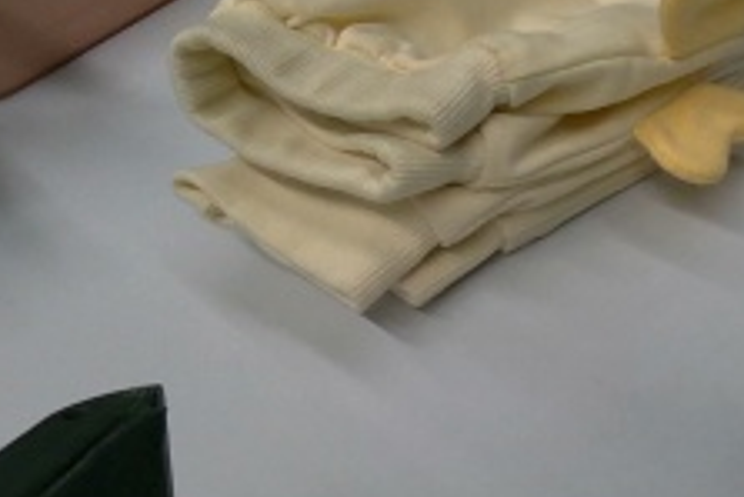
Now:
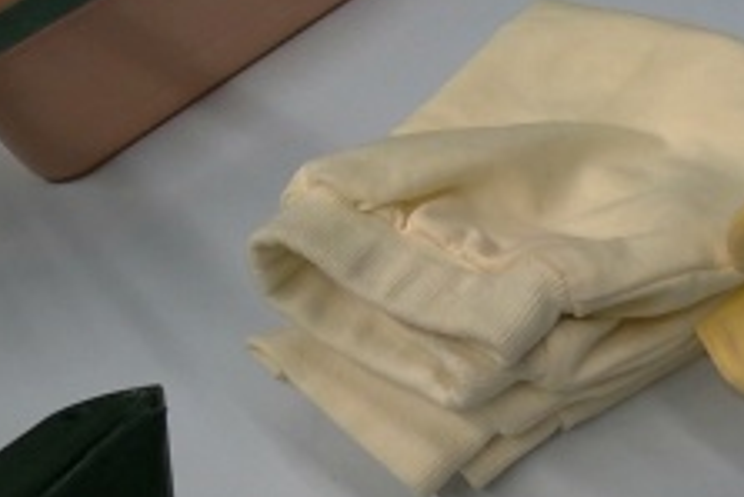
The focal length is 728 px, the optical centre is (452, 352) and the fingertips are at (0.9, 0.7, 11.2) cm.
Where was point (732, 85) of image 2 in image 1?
out of view
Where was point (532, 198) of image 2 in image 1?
[465, 30]
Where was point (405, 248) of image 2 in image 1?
[336, 58]
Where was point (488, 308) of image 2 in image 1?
[420, 89]
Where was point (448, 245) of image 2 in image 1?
[380, 56]
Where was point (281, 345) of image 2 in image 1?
[211, 176]
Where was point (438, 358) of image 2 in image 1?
[370, 152]
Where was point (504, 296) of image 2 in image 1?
[436, 79]
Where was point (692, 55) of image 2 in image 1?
out of view
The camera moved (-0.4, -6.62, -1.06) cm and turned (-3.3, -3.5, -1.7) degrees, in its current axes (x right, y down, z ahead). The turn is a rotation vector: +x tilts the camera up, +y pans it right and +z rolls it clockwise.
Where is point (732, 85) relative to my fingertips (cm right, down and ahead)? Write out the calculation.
In image 1: out of view, so can't triangulate
Depth: about 26.0 cm
Right of the camera = (x - centre x) * depth / focal length = (732 - 452) * 26.0 / 728 = 10.0 cm
Down from the camera = (y - centre y) * depth / focal length = (85 - 352) * 26.0 / 728 = -9.5 cm
Offset = (right, down, depth) - fingertips = (10.0, -9.5, 26.0) - (0.9, 0.7, 11.2) = (9.1, -10.2, 14.8) cm
Between the fingers? no
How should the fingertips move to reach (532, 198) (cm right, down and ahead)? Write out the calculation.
In image 1: (465, 30)
Lens distortion: small
Without the rotation = (465, 30) rotated by (3.3, 3.5, 1.7) degrees = (521, -22)
Shift in y = -22 - 198 = -220 px
Pixels from centre = -22 - 352 = -374 px
Depth = (focal length * move down - pixels from centre * move ahead) / shift = (728 * (-6.62) - (-374) * (-1.06)) / (-220) = (-4819.36 - 396.44) / (-220) = -5215.8 / (-220) = 23.7 cm
Right of the camera = (x - centre x) * depth / focal length = (532 - 452) * 23.7 / 728 = 2.6 cm
Down from the camera = (y - centre y) * depth / focal length = (198 - 352) * 23.7 / 728 = -5.0 cm
Offset = (right, down, depth) - fingertips = (2.6, -5.0, 23.7) - (0.9, 0.7, 11.2) = (1.7, -5.7, 12.5) cm
Between the fingers? no
